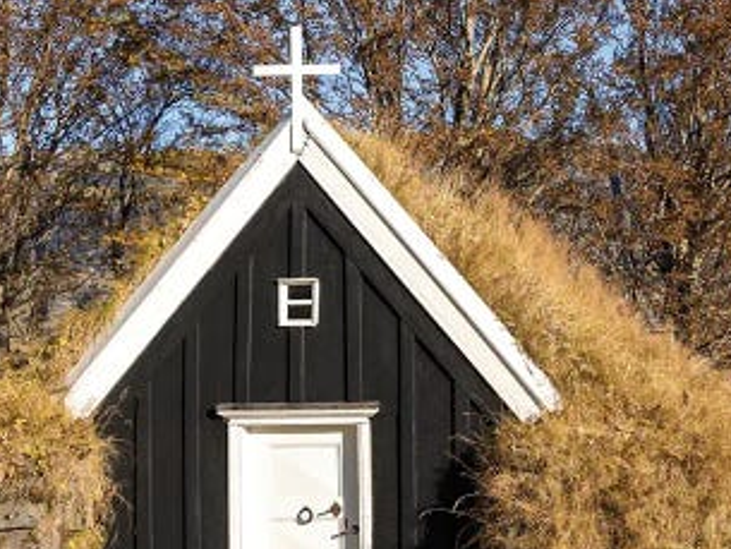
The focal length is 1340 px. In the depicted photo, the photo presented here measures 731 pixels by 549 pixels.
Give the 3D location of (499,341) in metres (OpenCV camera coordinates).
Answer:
(1.27, 0.63, 12.62)

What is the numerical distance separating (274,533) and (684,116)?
13.8m

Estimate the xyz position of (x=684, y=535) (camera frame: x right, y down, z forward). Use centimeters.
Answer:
(282, 231, 1182)

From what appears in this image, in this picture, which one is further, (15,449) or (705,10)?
(705,10)

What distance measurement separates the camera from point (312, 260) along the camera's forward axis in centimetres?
1320

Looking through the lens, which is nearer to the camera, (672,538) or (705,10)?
(672,538)

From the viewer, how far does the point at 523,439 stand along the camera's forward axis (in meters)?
12.4

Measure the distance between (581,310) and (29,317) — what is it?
48.8 ft

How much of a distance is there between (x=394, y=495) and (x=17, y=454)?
348 centimetres

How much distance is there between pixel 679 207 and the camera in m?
22.6

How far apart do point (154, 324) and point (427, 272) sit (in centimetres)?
271

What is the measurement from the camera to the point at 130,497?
13175 millimetres

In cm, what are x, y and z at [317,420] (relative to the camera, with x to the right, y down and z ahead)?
(-45, 139, 1299)

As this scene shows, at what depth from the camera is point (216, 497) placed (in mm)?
13087

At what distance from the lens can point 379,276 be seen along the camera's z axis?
1306cm

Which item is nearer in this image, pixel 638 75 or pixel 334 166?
pixel 334 166

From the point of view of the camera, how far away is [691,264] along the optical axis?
76.6ft

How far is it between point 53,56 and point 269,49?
4016 mm

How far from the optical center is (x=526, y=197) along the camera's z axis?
24726mm

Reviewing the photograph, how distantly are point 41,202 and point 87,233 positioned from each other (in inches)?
56.3

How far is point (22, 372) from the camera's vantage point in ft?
46.3
